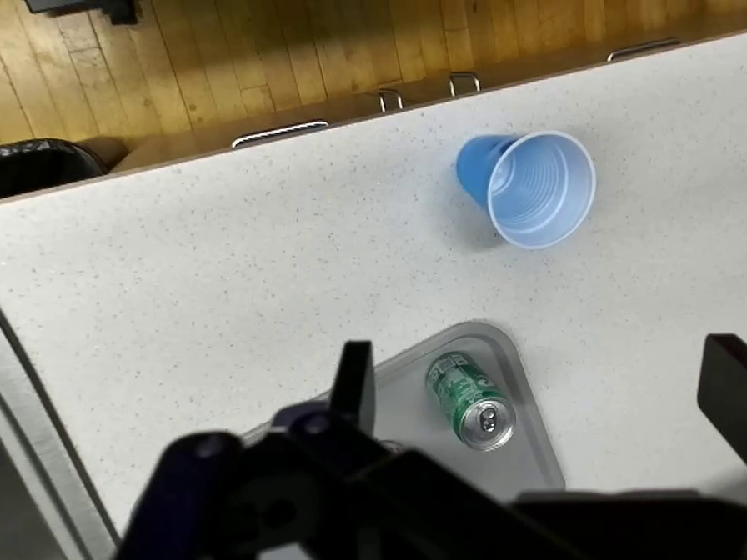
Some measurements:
Is the blue cup located at (x=530, y=191) more or less of a hazard to an arm working on the left side of the view than to one on the right? Format: JSON
=> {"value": "less"}
If the two vertical halves of the frame changed places, would the blue cup located at (x=530, y=191) be found to the left of the centre line? Format: JSON
=> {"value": "yes"}
